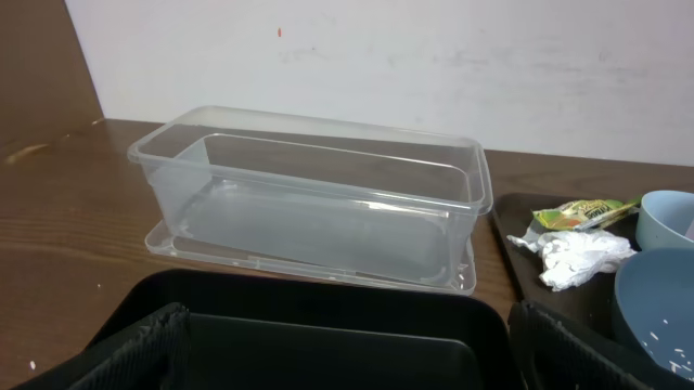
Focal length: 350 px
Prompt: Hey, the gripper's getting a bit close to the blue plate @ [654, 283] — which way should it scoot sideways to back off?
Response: left

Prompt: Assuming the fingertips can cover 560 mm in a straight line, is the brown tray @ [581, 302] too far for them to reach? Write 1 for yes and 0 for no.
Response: 0

